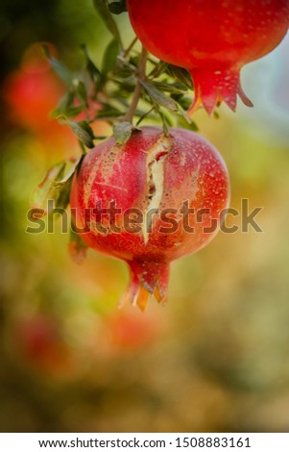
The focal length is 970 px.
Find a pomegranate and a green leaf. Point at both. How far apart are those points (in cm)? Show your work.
Pomegranate: at (151, 202), depth ≈ 49.3 cm
Green leaf: at (48, 188), depth ≈ 54.0 cm
Gap across the image ≈ 5.7 cm
Depth gap = 54.0 - 49.3 = 4.7 cm
Total distance = sqrt(gap across the image^2 + depth gap^2) = sqrt(5.7^2 + 4.7^2) = 7.4 cm
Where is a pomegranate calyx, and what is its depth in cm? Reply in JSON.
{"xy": [216, 89], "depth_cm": 47.8}
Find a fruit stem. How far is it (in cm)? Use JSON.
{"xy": [137, 86], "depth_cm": 53.6}
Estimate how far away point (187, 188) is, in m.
0.496
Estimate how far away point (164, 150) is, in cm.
49.9
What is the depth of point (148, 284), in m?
0.522
